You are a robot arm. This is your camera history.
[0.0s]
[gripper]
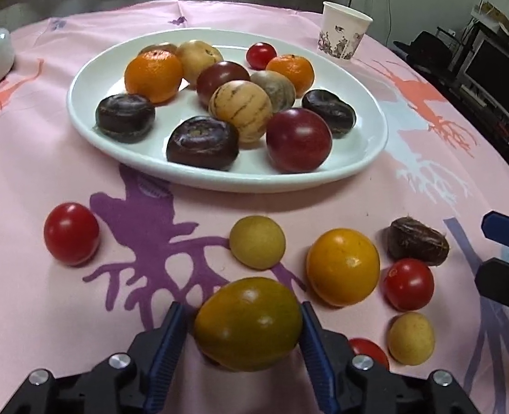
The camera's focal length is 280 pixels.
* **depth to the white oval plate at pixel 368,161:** 15.8 cm
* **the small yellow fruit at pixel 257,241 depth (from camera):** 12.7 cm
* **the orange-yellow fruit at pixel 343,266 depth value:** 11.9 cm
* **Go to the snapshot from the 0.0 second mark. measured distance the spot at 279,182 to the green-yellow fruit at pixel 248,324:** 6.7 cm
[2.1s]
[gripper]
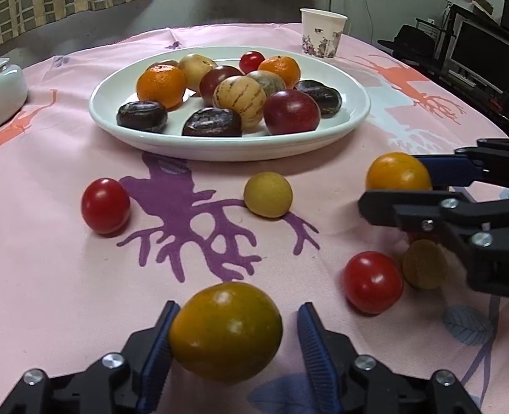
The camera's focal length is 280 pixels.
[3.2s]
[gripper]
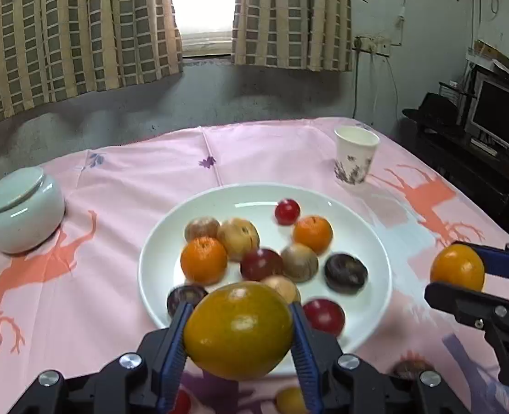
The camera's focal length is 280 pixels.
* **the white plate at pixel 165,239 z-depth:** 29.9 cm
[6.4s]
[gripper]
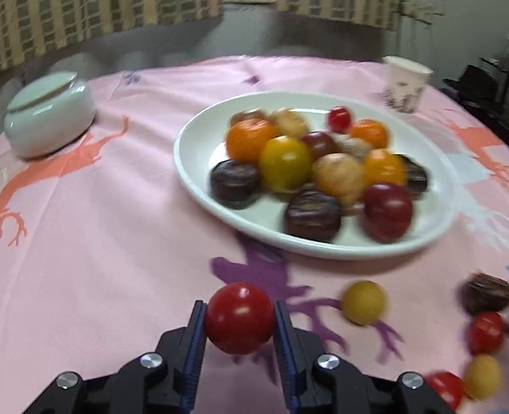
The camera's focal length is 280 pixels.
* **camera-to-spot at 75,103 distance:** 29.0 cm
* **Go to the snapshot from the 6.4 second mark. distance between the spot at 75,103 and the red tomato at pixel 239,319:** 34.3 cm
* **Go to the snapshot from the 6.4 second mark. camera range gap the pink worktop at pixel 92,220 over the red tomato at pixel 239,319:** 10.4 cm
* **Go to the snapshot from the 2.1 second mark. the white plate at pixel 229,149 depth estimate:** 15.8 cm
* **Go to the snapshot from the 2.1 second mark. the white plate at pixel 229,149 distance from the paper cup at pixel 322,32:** 32.4 cm
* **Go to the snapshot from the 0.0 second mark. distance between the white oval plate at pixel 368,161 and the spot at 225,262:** 10.1 cm
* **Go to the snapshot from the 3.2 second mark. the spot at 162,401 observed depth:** 6.2 cm
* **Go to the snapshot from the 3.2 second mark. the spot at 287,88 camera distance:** 104.5 cm
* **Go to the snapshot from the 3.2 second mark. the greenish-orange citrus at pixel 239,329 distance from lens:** 8.5 cm
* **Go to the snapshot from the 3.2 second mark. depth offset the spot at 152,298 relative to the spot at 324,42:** -60.9 cm
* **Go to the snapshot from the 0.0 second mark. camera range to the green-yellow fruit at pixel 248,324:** 9.3 cm
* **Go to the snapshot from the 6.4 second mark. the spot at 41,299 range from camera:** 14.5 cm
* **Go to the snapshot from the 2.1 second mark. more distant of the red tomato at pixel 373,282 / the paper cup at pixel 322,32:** The paper cup
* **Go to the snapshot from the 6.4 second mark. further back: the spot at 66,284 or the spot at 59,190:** The spot at 59,190
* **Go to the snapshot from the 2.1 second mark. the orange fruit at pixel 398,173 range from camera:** 12.3 cm
